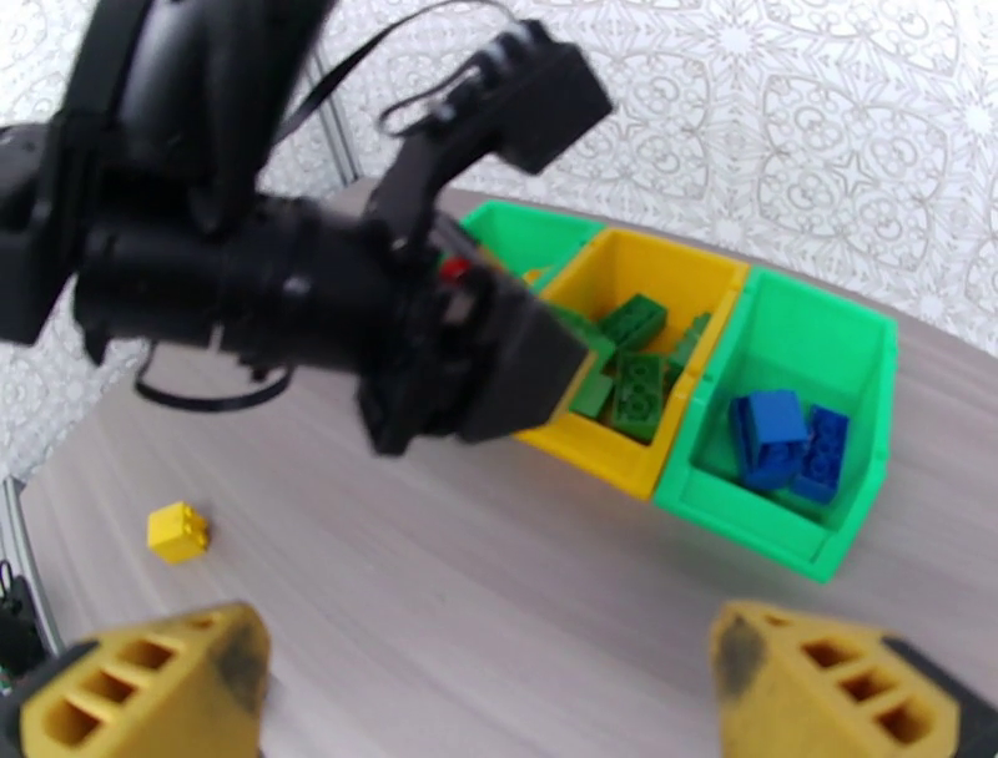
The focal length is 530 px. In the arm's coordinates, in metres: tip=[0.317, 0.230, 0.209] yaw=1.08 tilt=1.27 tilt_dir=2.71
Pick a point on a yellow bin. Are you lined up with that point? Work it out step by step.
Yellow bin: pixel (621, 264)
Spot straight below the gripper: (572, 732)
Offset right in the image ≈ 0.073 m
Offset up in the image ≈ 0.320 m
Image right, in the arm's axes = (cos(yaw), sin(yaw)) = (cos(1.08), sin(1.08)) = (0.471, 0.882)
Image up, in the arm's axes = (-sin(yaw), cos(yaw)) = (-0.882, 0.471)
Move = offset right * image right + offset up * image up = 0.073 * (0.471, 0.882) + 0.320 * (-0.882, 0.471) = (-0.248, 0.215) m
New position = tip + move = (0.317, 0.230) + (-0.248, 0.215) = (0.069, 0.445) m
Distance to move = sqrt((-0.248)^2 + 0.215^2) = 0.328 m
Lined up (within 0.02 m)? 0.328 >= 0.02, so no
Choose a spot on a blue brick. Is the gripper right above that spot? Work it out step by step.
Blue brick: pixel (816, 483)
Spot straight below the gripper: (572, 732)
Offset right in the image ≈ 0.165 m
Offset up in the image ≈ 0.119 m
Image right, in the arm's axes = (cos(yaw), sin(yaw)) = (cos(1.08), sin(1.08)) = (0.471, 0.882)
Image up, in the arm's axes = (-sin(yaw), cos(yaw)) = (-0.882, 0.471)
Move = offset right * image right + offset up * image up = 0.165 * (0.471, 0.882) + 0.119 * (-0.882, 0.471) = (-0.027, 0.202) m
New position = tip + move = (0.317, 0.230) + (-0.027, 0.202) = (0.290, 0.432) m
Distance to move = sqrt((-0.027)^2 + 0.202^2) = 0.204 m
Lined up (within 0.02 m)? 0.204 >= 0.02, so no
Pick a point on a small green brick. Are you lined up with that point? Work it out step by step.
Small green brick: pixel (635, 322)
Spot straight below the gripper: (572, 732)
Offset right in the image ≈ 0.075 m
Offset up in the image ≈ 0.283 m
Image right, in the arm's axes = (cos(yaw), sin(yaw)) = (cos(1.08), sin(1.08)) = (0.471, 0.882)
Image up, in the arm's axes = (-sin(yaw), cos(yaw)) = (-0.882, 0.471)
Move = offset right * image right + offset up * image up = 0.075 * (0.471, 0.882) + 0.283 * (-0.882, 0.471) = (-0.214, 0.199) m
New position = tip + move = (0.317, 0.230) + (-0.214, 0.199) = (0.103, 0.429) m
Distance to move = sqrt((-0.214)^2 + 0.199^2) = 0.292 m
Lined up (within 0.02 m)? 0.292 >= 0.02, so no
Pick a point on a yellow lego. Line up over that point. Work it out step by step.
Yellow lego: pixel (179, 530)
Spot straight below the gripper: (572, 732)
Offset right in the image ≈ -0.274 m
Offset up in the image ≈ 0.121 m
Image right, in the arm's axes = (cos(yaw), sin(yaw)) = (cos(1.08), sin(1.08)) = (0.471, 0.882)
Image up, in the arm's axes = (-sin(yaw), cos(yaw)) = (-0.882, 0.471)
Move = offset right * image right + offset up * image up = -0.274 * (0.471, 0.882) + 0.121 * (-0.882, 0.471) = (-0.236, -0.185) m
New position = tip + move = (0.317, 0.230) + (-0.236, -0.185) = (0.081, 0.045) m
Distance to move = sqrt((-0.236)^2 + (-0.185)^2) = 0.300 m
Lined up already (within 0.02 m)? 0.300 >= 0.02, so no
